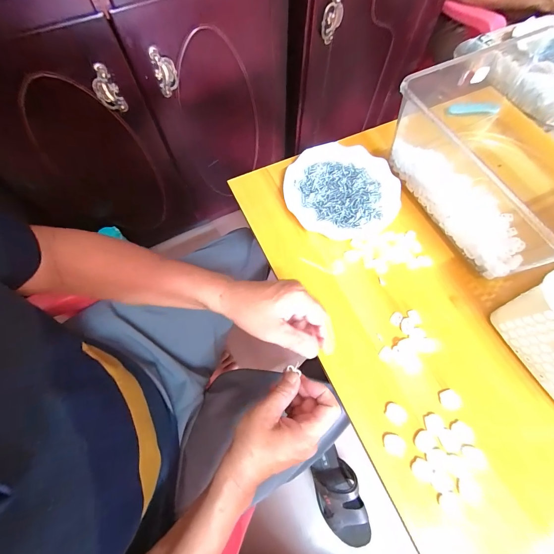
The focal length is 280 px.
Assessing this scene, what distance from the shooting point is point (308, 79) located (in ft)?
2.22

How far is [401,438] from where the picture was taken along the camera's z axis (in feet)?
1.10

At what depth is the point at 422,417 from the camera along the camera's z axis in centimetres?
34.8

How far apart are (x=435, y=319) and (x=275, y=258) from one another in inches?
9.74

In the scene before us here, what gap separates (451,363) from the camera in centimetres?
37.2

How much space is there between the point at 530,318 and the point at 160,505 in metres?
0.49

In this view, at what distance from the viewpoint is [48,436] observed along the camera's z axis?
23.8cm

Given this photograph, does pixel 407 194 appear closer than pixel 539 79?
Yes

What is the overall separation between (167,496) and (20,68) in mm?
654

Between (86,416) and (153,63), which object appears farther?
(153,63)

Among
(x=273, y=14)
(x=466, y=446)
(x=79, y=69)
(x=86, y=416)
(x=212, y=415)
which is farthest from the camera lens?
(x=273, y=14)

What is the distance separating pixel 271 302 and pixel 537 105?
743 mm

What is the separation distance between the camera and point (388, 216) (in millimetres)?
443

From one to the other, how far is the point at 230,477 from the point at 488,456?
29.7 centimetres

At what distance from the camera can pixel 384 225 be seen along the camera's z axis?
440 mm

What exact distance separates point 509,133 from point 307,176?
0.41 metres

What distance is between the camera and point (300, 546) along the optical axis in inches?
31.09

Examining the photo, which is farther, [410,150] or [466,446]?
[410,150]

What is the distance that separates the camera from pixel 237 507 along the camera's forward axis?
0.28 m

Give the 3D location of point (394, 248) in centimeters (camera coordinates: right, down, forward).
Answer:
(18.0, -4.4, 43.3)

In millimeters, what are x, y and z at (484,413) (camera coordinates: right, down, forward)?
(256, 168, 348)

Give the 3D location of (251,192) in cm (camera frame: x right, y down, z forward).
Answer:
(-4.3, -14.4, 47.7)

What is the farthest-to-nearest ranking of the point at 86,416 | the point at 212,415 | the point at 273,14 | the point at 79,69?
the point at 273,14
the point at 79,69
the point at 212,415
the point at 86,416
